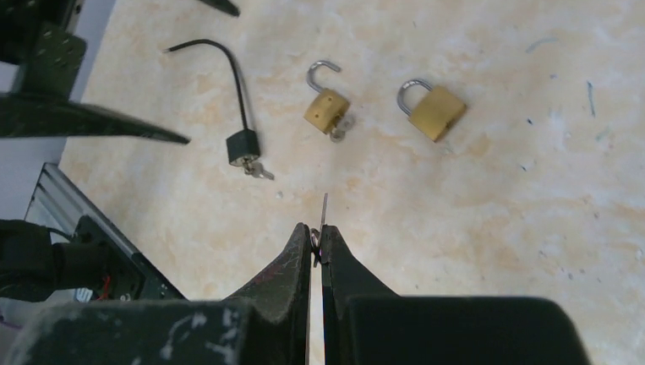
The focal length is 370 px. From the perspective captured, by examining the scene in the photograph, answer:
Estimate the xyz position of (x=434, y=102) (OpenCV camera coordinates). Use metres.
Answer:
(0.089, -0.064, 0.289)

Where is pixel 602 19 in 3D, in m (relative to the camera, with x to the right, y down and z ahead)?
(0.193, -0.112, 0.244)

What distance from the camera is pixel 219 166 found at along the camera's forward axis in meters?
0.43

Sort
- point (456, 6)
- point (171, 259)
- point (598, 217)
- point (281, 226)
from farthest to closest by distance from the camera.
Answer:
point (171, 259) > point (281, 226) > point (456, 6) > point (598, 217)

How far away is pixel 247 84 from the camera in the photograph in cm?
42.8

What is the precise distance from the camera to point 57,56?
208 mm

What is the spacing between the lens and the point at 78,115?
0.640ft

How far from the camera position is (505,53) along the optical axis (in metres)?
0.28

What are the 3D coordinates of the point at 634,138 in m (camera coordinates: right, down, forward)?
(0.199, -0.028, 0.226)

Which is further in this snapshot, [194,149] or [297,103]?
[194,149]

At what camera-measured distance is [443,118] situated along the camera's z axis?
0.927ft

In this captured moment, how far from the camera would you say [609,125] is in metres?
0.23

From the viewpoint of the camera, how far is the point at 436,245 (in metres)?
0.28

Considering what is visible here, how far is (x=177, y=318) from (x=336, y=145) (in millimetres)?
320

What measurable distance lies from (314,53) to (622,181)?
0.934ft

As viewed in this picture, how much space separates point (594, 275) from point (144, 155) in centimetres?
53.1

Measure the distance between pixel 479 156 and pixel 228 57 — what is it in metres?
0.32

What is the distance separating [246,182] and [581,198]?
0.31 metres

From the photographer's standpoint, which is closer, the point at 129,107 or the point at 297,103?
the point at 297,103

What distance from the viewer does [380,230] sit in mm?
312

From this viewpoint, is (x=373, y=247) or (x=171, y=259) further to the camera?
(x=171, y=259)

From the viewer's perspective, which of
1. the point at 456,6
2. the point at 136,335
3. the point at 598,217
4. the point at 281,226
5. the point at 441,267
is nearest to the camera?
the point at 136,335

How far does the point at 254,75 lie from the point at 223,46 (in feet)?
0.24
